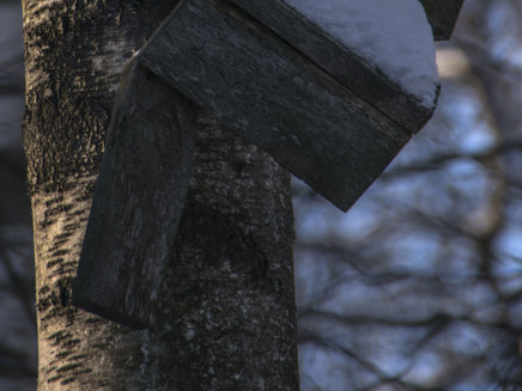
Query: Depth reading at the wooden plank at (274,96)?
A. 1079mm B. 226mm C. 493mm D. 103mm
Result: A.
Query: Depth reading at the spot at (161,212)?
A. 2587mm B. 1057mm C. 1653mm
Result: B.
Query: Depth reading at the spot at (50,102)?
A. 525mm B. 1150mm
Result: B.
Query: Depth reading at the spot at (205,195)?
A. 10300mm B. 4903mm C. 2334mm D. 1111mm
Result: D.
Query: Depth reading at the spot at (56,154)?
A. 1136mm B. 810mm
Result: A.
Query: How much is the distance from the spot at (50,102) to the wooden plank at (274,96)?
A. 511mm B. 313mm C. 191mm
Result: C.
